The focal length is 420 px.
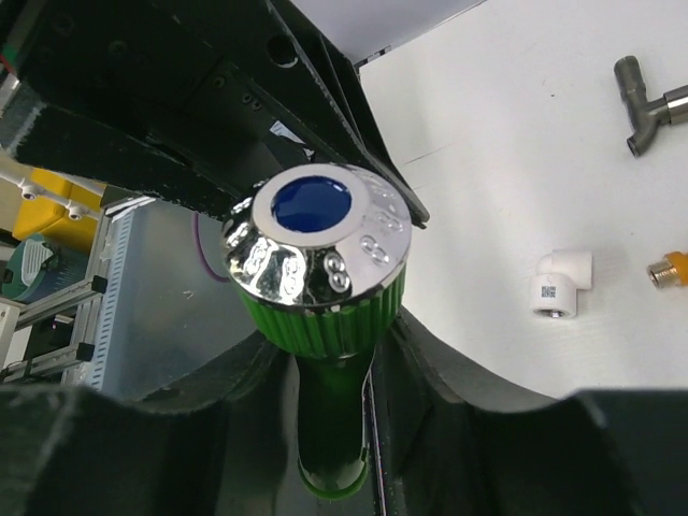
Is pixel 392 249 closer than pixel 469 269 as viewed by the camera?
Yes

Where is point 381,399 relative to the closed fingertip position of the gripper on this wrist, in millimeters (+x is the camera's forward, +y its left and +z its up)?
(273, -38, -120)

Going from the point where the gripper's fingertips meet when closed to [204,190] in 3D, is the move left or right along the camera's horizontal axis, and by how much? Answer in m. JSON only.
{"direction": "left", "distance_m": 0.046}

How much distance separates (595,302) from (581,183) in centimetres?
11.8

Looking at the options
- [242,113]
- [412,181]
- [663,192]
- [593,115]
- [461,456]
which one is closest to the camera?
[461,456]

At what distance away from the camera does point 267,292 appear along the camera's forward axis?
0.078m

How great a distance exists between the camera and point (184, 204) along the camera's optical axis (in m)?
0.141

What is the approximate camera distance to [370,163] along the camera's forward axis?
0.467 feet

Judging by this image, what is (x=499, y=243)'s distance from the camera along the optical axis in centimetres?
41.7

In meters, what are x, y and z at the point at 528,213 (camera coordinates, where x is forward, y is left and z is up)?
(0.413, -0.181, 0.049)

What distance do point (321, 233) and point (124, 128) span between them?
78mm

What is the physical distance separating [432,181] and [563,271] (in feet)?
0.620

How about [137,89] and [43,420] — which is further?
[137,89]

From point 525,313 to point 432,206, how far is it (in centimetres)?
15.7

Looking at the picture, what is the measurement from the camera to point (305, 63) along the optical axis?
0.401ft

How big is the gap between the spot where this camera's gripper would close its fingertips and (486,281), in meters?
0.296

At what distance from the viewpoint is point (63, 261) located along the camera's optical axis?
1.801 metres

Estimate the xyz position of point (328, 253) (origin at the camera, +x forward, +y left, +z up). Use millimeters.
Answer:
(78, 3, 2)

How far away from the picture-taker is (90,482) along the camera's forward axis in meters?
0.035

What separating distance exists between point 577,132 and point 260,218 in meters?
0.435

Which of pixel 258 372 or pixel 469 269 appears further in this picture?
pixel 469 269

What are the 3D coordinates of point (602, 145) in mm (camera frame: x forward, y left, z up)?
(399, -247, 113)

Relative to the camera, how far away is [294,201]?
0.279 ft

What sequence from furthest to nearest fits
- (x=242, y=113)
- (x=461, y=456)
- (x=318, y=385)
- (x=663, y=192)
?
1. (x=663, y=192)
2. (x=242, y=113)
3. (x=318, y=385)
4. (x=461, y=456)

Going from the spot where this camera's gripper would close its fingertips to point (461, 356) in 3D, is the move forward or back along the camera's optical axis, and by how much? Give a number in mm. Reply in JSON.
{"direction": "back", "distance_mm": 54}

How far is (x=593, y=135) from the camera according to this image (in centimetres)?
40.7

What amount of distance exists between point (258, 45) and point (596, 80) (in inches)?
17.30
